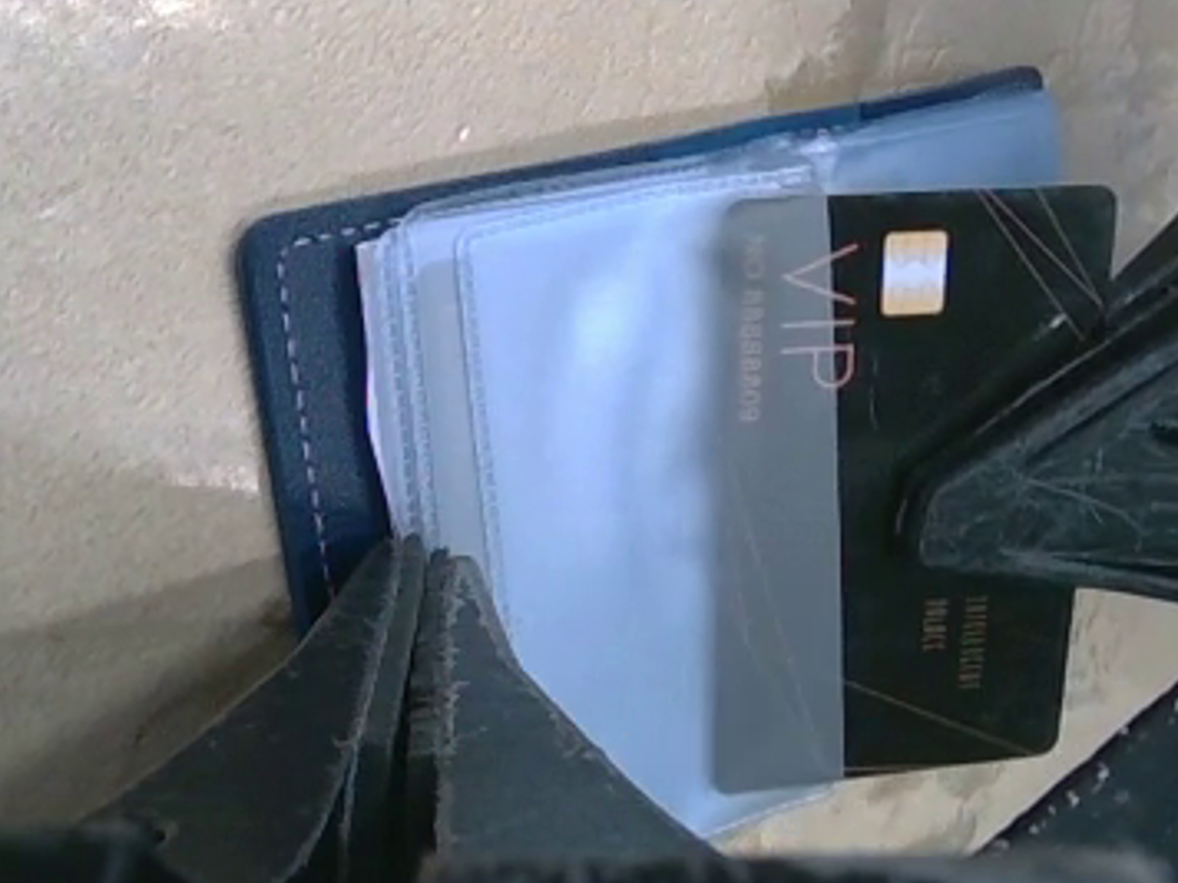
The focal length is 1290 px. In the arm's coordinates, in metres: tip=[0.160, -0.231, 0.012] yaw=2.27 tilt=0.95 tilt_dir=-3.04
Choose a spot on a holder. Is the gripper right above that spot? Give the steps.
Holder: at (299, 372)
Spot straight below the gripper: (390, 566)
Error right in the picture: about -0.013 m
Error up in the picture: about 0.024 m
Picture right, in the arm's axes = (cos(yaw), sin(yaw)) = (cos(2.27), sin(2.27)) = (-0.644, 0.765)
Picture up, in the arm's axes = (-sin(yaw), cos(yaw)) = (-0.765, -0.644)
Move = error right * picture right + error up * picture up = -0.013 * (-0.644, 0.765) + 0.024 * (-0.765, -0.644) = (-0.010, -0.025) m
Target = tip + move = (0.160, -0.231) + (-0.010, -0.025) = (0.150, -0.256) m
Length of the move = sqrt((-0.010)^2 + (-0.025)^2) = 0.027 m
Lined up (within 0.02 m)? 0.027 >= 0.02, so no
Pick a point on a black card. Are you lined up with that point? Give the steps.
Black card: at (961, 669)
Spot straight below the gripper: (390, 566)
Error right in the picture: about 0.077 m
Error up in the picture: about -0.022 m
Picture right, in the arm's axes = (cos(yaw), sin(yaw)) = (cos(2.27), sin(2.27)) = (-0.644, 0.765)
Picture up, in the arm's axes = (-sin(yaw), cos(yaw)) = (-0.765, -0.644)
Move = error right * picture right + error up * picture up = 0.077 * (-0.644, 0.765) + (-0.022) * (-0.765, -0.644) = (-0.033, 0.073) m
Target = tip + move = (0.160, -0.231) + (-0.033, 0.073) = (0.127, -0.158) m
Length of the move = sqrt((-0.033)^2 + 0.073^2) = 0.080 m
Lined up (within 0.02 m)? 0.080 >= 0.02, so no
